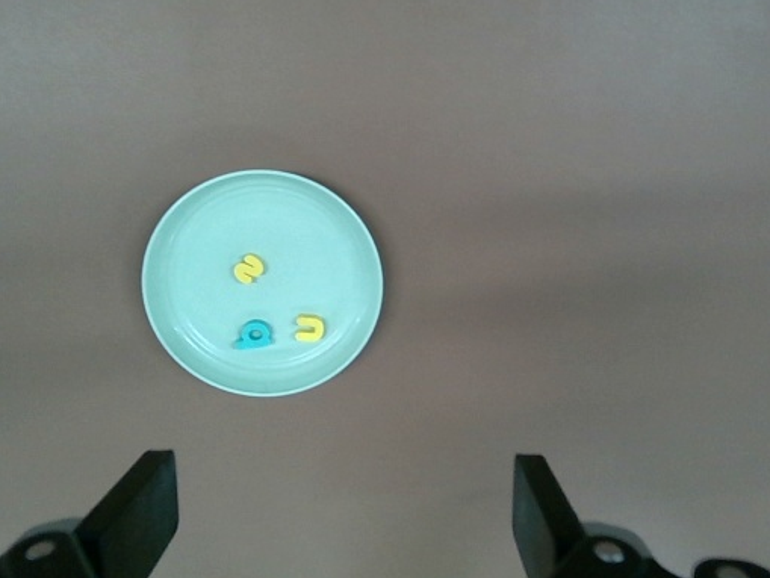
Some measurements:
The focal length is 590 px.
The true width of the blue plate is 198 millimeters.
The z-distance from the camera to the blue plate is 509 millimeters.
